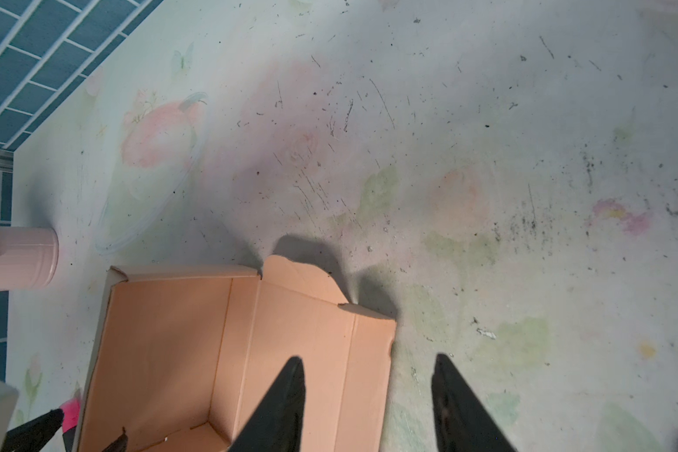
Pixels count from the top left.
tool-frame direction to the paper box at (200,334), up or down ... down
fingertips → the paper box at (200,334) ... 23.5 centimeters
